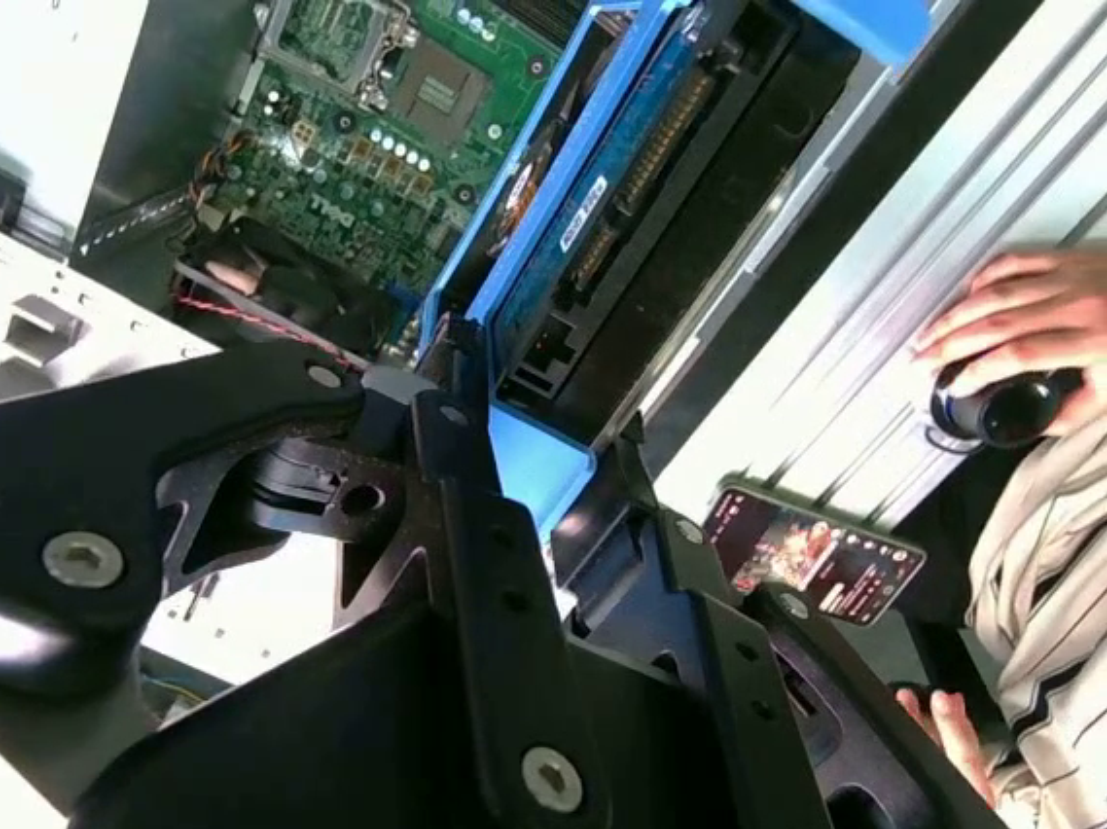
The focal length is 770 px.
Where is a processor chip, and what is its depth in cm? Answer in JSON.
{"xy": [442, 88], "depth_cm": 40.7}
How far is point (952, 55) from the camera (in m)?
0.253
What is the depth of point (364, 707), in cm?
7.1
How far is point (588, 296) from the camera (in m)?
0.142
